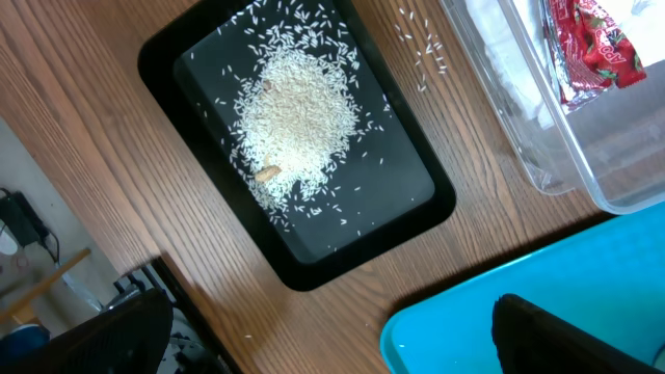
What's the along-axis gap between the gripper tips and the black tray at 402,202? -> Approx. 23.5 cm.
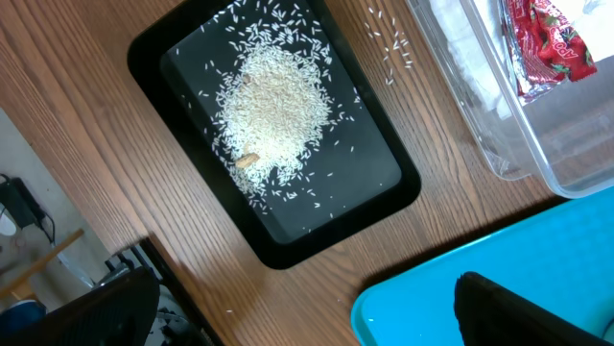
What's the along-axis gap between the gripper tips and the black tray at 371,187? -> Approx. 23.5 cm.
